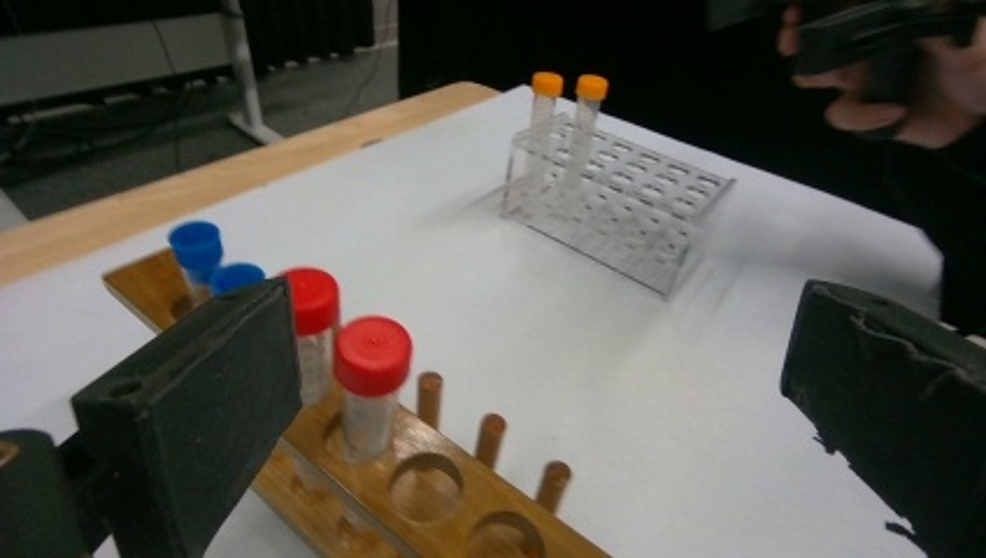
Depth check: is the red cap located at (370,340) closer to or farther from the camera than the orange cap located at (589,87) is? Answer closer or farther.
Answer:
closer
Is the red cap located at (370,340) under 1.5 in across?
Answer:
yes
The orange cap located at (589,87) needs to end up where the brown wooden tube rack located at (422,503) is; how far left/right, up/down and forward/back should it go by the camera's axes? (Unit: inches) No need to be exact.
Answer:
4 in to the left; 8 in down; 8 in back
